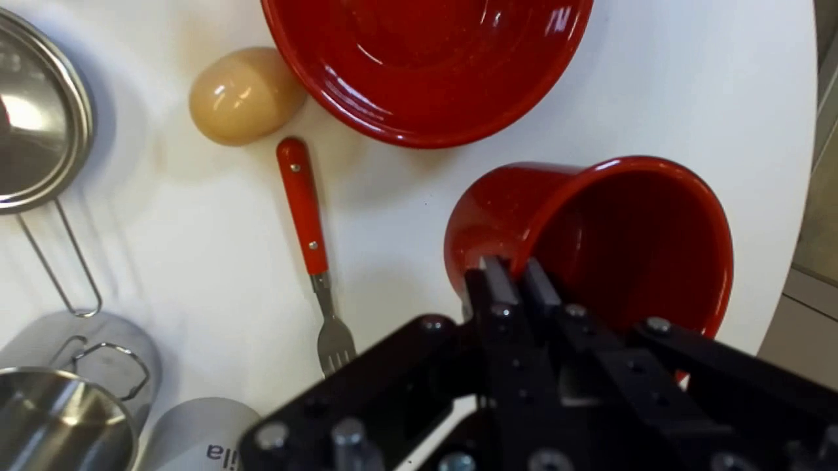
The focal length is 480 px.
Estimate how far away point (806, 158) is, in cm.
36.7
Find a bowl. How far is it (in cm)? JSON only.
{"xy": [426, 70], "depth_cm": 29.1}
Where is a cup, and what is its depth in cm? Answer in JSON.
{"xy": [618, 223], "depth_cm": 21.4}
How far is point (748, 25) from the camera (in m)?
0.32
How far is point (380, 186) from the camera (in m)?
0.31
